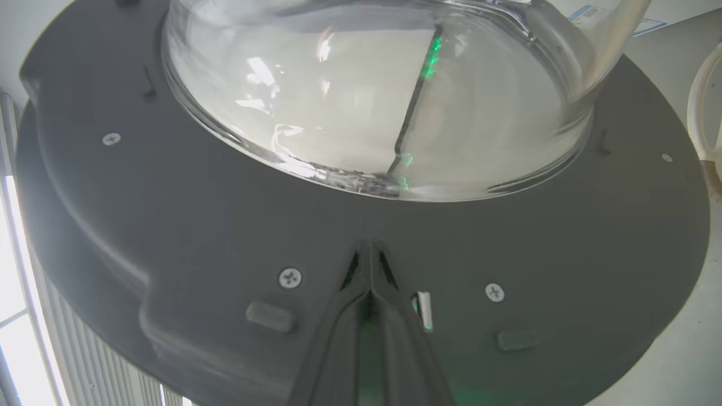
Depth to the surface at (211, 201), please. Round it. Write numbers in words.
twelve centimetres

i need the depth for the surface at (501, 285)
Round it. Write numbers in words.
twelve centimetres

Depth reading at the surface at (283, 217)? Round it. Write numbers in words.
twelve centimetres

